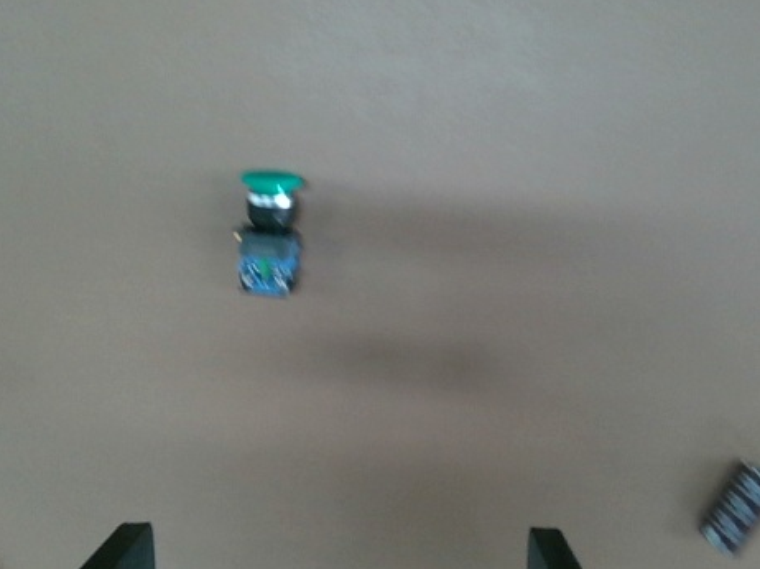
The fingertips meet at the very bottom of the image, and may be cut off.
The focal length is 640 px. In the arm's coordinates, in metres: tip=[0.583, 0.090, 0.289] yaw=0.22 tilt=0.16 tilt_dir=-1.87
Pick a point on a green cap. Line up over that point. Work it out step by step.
Green cap: pixel (262, 181)
Where the gripper would land: (401, 294)
Offset right in the picture ≈ -0.086 m
Offset up in the picture ≈ 0.079 m
Picture right, in the arm's axes = (cos(yaw), sin(yaw)) = (cos(0.22), sin(0.22)) = (0.976, 0.218)
Picture up, in the arm's axes = (-sin(yaw), cos(yaw)) = (-0.218, 0.976)
Move = offset right · picture right + offset up · picture up = -0.086 · (0.976, 0.218) + 0.079 · (-0.218, 0.976) = (-0.101, 0.058) m
New position = tip + move = (0.583, 0.090) + (-0.101, 0.058) = (0.482, 0.148) m
Distance to move = √((-0.101)² + 0.058²) = 0.116 m
Already lined up (within 0.02 m)? 0.116 ≥ 0.02, so no
